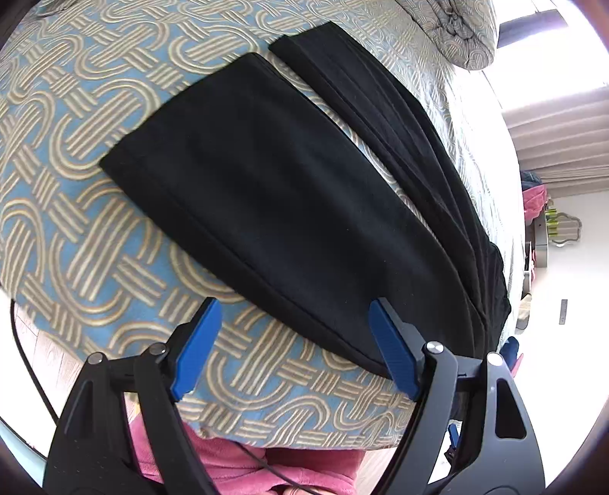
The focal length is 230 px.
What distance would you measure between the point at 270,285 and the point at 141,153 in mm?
105

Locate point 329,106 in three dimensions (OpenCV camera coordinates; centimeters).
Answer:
(3.1, -12.1, 18.2)

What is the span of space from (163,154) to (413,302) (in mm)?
228

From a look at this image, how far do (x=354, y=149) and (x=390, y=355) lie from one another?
15.2 centimetres

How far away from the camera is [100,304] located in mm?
91

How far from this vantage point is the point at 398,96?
0.746ft

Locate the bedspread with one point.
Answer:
[76,213]

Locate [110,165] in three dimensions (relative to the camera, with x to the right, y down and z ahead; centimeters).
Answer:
(-10.0, -4.2, 9.2)

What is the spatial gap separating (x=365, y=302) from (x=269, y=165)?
0.118 m

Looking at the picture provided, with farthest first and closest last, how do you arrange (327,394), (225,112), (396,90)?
(396,90)
(327,394)
(225,112)

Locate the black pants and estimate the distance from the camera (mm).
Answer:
(289, 213), 142 mm

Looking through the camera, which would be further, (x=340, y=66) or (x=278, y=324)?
(x=340, y=66)

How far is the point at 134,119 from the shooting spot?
10.8cm

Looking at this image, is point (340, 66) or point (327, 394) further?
point (340, 66)

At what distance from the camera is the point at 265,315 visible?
135 mm

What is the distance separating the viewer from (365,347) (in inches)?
6.31

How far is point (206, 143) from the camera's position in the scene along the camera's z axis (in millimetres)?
121

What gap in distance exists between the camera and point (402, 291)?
0.186 metres

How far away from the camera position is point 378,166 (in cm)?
20.1
